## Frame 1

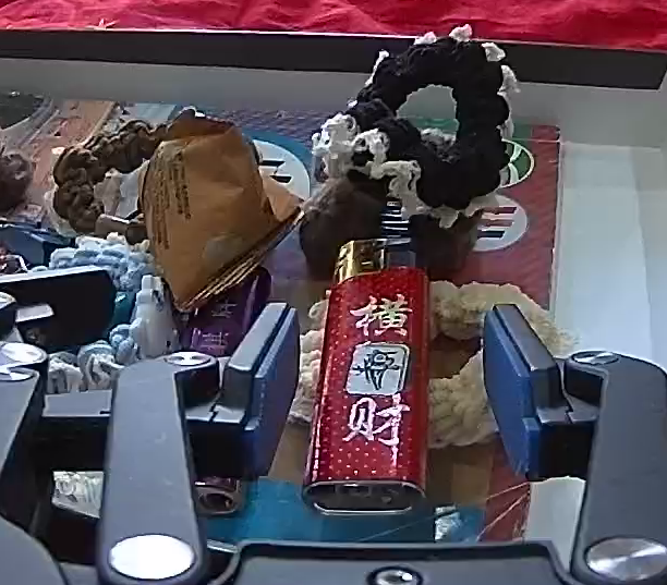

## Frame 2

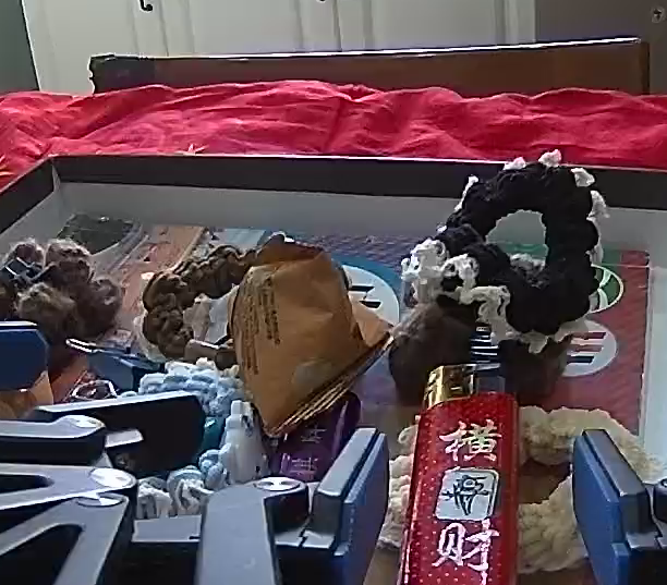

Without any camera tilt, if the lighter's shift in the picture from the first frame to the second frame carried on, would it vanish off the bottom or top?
bottom
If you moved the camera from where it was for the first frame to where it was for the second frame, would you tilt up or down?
up
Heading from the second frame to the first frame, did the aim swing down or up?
down
